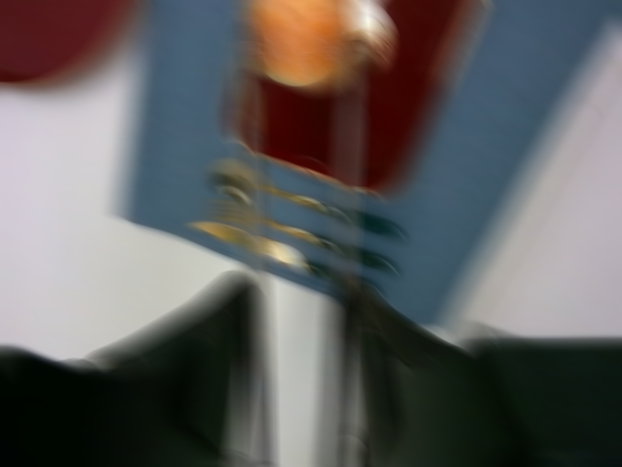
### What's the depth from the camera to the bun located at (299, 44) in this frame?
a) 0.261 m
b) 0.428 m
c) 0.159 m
c

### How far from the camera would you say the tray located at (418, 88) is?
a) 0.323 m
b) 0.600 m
a

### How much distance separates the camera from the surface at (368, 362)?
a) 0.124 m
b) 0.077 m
b

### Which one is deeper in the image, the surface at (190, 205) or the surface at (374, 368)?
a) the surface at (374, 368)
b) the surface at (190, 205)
b

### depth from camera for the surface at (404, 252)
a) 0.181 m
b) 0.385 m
b

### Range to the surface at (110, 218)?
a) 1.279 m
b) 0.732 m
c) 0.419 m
c

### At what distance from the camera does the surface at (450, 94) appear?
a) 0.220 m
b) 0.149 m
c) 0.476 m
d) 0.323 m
d

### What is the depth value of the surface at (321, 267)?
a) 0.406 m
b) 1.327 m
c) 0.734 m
a

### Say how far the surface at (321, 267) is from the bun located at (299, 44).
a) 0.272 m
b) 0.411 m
a

